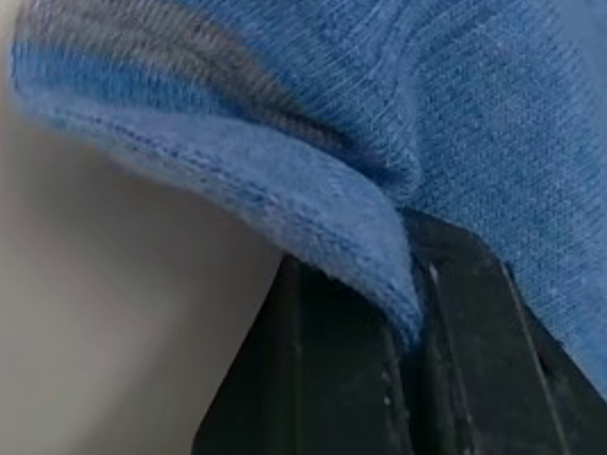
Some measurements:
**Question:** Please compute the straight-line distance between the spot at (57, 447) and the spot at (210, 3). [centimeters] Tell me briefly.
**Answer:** Somewhere around 4.3 cm.

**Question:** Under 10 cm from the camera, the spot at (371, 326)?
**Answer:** Yes

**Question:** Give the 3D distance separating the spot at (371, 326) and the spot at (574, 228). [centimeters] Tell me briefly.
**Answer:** 4.3 cm

